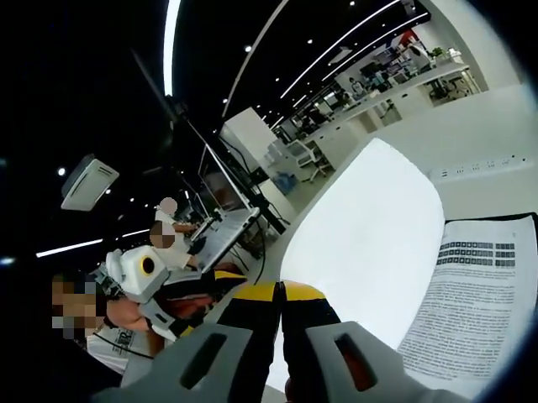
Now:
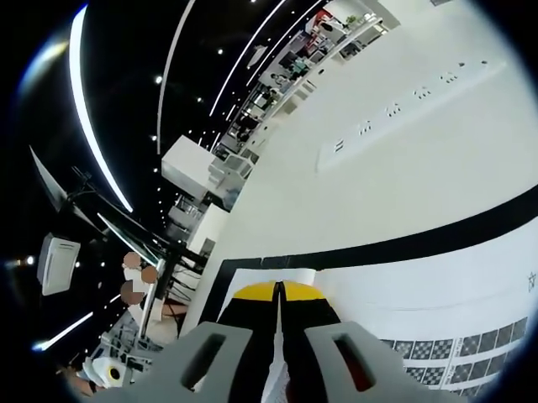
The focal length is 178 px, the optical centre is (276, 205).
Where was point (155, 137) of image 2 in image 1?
[226, 100]
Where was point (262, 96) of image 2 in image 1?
[334, 95]
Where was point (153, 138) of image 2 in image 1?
[223, 101]
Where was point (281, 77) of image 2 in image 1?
[358, 84]
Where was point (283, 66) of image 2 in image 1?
[363, 74]
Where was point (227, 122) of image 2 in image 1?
[293, 109]
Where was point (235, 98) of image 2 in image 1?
[308, 89]
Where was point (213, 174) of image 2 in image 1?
[271, 153]
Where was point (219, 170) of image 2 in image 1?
[278, 152]
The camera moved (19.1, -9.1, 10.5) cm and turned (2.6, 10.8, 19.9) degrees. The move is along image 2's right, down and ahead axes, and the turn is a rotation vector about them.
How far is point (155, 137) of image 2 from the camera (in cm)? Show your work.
Match in image 1: (226, 100)
Lens distortion: too large to triangulate
Depth ≈ 314.2 cm
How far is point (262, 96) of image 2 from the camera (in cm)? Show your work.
Match in image 1: (334, 95)
Lens distortion: too large to triangulate
Depth ≈ 459.7 cm
